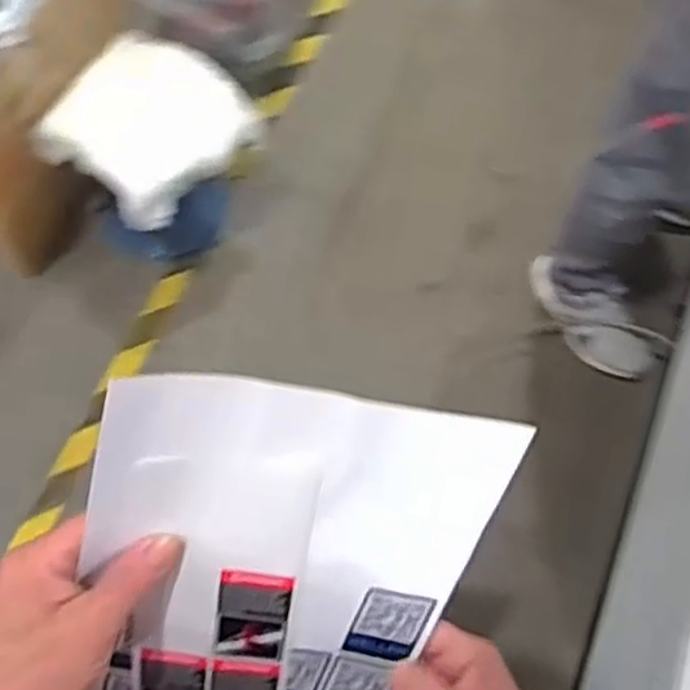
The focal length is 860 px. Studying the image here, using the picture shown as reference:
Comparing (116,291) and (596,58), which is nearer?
(116,291)

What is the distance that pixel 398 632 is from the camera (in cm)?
42.5

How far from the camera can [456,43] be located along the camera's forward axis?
6.774 feet

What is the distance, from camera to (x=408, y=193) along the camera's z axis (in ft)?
5.875

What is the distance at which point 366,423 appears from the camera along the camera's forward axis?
35.6 cm

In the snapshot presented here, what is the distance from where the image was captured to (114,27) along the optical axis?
4.966 feet

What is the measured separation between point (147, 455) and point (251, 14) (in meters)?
1.476

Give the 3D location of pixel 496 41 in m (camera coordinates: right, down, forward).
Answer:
(0.362, -0.724, 2.066)

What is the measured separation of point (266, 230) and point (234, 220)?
71 millimetres

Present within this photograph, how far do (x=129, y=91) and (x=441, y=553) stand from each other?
1.179 m

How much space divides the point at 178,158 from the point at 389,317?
2.041 ft

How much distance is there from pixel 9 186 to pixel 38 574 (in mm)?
1232

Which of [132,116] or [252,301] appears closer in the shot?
[132,116]

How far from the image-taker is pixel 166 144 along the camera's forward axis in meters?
1.381

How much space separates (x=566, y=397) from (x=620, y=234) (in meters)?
0.288

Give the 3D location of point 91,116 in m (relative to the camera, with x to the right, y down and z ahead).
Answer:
(-0.418, -0.375, 1.391)

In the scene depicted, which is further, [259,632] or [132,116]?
[132,116]

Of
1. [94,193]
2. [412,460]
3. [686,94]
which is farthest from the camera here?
[94,193]

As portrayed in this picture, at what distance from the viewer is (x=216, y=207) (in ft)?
5.332

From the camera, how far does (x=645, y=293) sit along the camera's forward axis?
1588 millimetres

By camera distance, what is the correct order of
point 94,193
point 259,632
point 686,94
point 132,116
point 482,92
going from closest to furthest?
point 259,632
point 686,94
point 132,116
point 94,193
point 482,92

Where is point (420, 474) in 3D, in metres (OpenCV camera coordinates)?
(0.032, 0.056, 0.373)

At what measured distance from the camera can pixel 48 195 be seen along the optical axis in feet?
4.871
